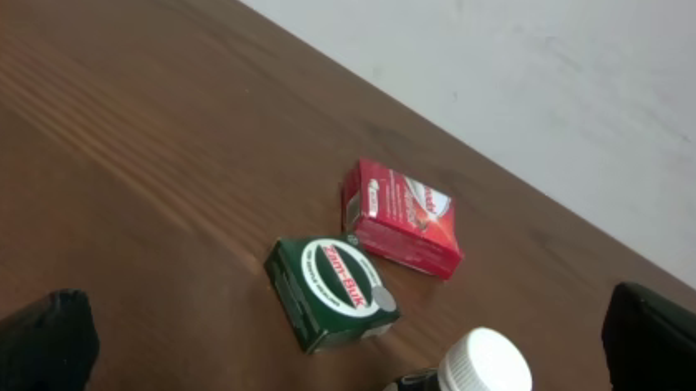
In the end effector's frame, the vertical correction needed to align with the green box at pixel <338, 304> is 15 centimeters down.
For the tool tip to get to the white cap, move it 5 centimeters right, 9 centimeters down and 6 centimeters forward.
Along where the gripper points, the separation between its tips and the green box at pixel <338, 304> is 15 centimeters.
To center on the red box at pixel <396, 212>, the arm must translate right.
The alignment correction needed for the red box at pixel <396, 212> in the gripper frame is 4 centimeters right and 15 centimeters down.
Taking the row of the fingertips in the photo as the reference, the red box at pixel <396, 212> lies above it.
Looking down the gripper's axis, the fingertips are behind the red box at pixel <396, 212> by 25 centimeters.
